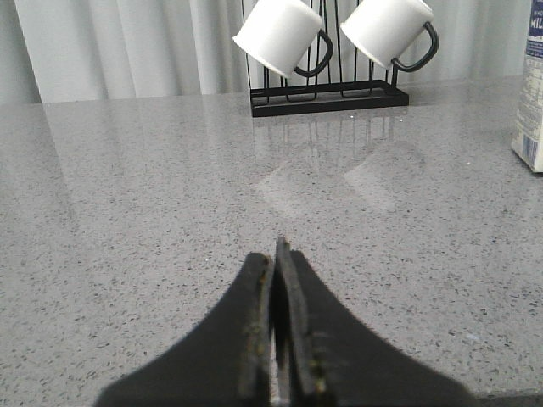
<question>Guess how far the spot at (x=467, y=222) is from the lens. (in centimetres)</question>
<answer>Somewhere near 29.7 centimetres.</answer>
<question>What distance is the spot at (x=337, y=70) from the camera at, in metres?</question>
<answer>Maybe 0.743 metres.</answer>
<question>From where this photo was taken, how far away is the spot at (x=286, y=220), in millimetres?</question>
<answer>Depth: 318 millimetres.</answer>
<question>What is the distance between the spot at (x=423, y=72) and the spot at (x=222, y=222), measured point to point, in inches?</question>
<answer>That's roughly 23.7 inches.</answer>
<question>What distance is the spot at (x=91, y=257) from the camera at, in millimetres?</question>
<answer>The depth is 287 millimetres.</answer>
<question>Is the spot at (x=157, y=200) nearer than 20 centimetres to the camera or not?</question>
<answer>No</answer>
